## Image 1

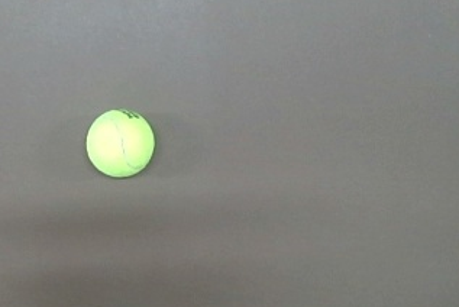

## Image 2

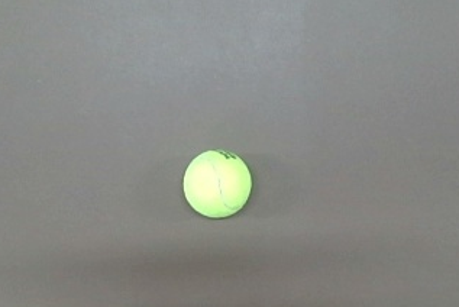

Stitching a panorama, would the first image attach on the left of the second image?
no
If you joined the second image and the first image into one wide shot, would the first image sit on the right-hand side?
yes
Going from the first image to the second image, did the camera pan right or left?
left
